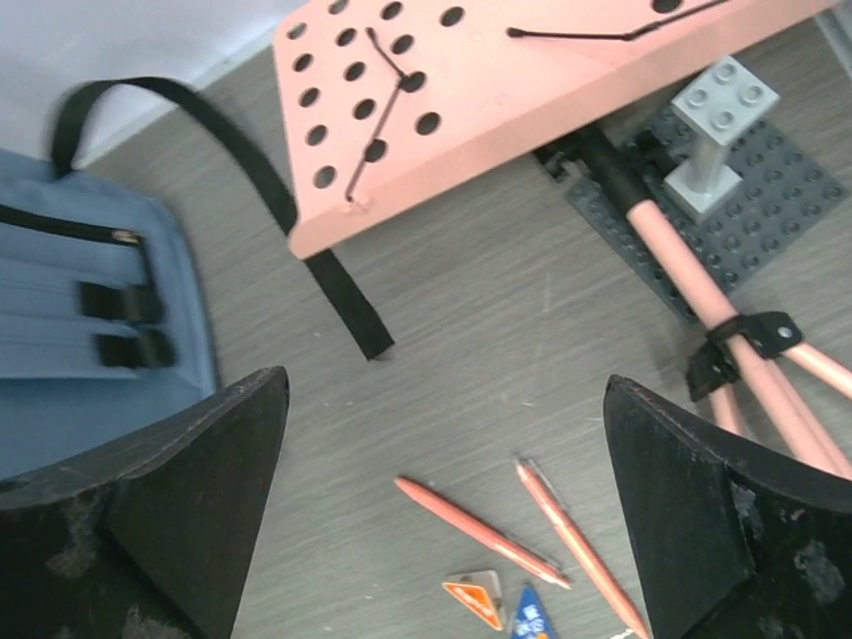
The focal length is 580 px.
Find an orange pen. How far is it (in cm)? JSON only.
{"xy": [420, 493], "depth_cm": 43.1}
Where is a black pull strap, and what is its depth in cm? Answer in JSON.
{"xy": [353, 306], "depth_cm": 46.8}
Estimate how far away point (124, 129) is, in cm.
56.7
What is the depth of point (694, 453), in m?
0.094
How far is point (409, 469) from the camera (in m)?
0.442
